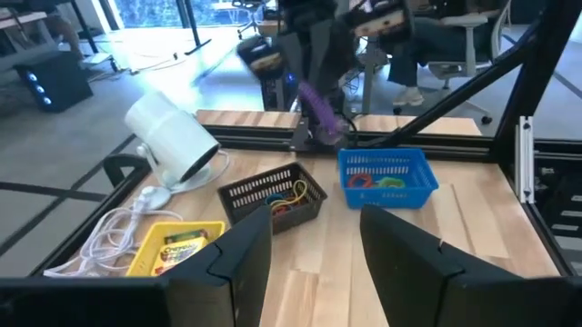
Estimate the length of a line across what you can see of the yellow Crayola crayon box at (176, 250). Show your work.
Physical size ≈ 7.2 cm
Opposite edges: (153, 264), (199, 237)
Size in pixels = √((199 - 153)² + (264 - 237)²) = 53 px
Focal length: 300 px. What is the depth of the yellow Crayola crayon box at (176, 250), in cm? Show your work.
Depth = focal length · physical size / size in pixels = 300 · 7.2 / 53 = 40.8 cm
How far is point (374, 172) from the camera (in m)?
0.576
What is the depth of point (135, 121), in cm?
52.0
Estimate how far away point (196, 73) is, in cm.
358.7
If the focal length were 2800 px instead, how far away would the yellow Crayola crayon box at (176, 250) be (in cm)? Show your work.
Depth = focal length · physical size / size in pixels = 2800 · 7.2 / 53 = 380.4 cm
